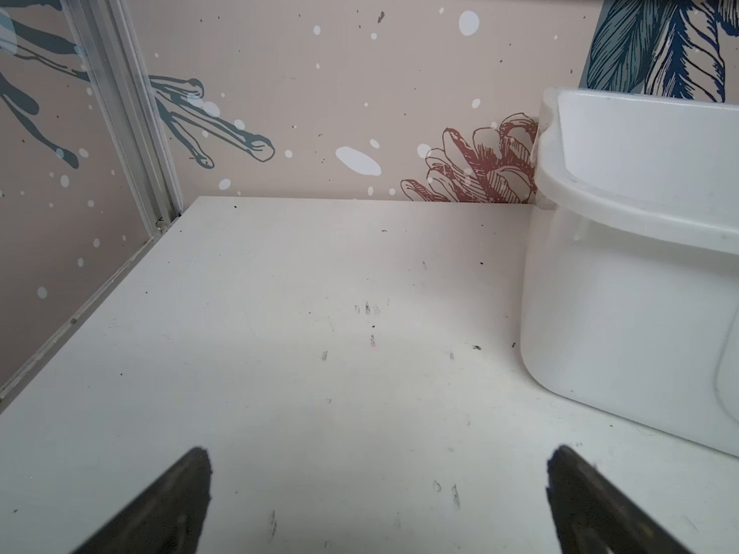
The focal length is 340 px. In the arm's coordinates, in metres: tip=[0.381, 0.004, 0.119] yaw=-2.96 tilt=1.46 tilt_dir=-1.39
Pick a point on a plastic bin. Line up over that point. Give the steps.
Plastic bin: at (695, 296)
Going straight down, the gripper lands: below the picture
Error right in the picture ≈ 0.147 m
Error up in the picture ≈ 0.072 m
Picture right, in the arm's axes = (cos(yaw), sin(yaw)) = (cos(-2.96), sin(-2.96)) = (-0.984, -0.181)
Picture up, in the arm's axes = (-sin(yaw), cos(yaw)) = (0.181, -0.984)
Move = error right * picture right + error up * picture up = 0.147 * (-0.984, -0.181) + 0.072 * (0.181, -0.984) = (-0.132, -0.097) m
Goal = tip + move = (0.381, 0.004) + (-0.132, -0.097) = (0.249, -0.093) m
Distance to move = sqrt((-0.132)^2 + (-0.097)^2) = 0.164 m
Lined up before the move (within 0.02 m)? 0.164 >= 0.02, so no
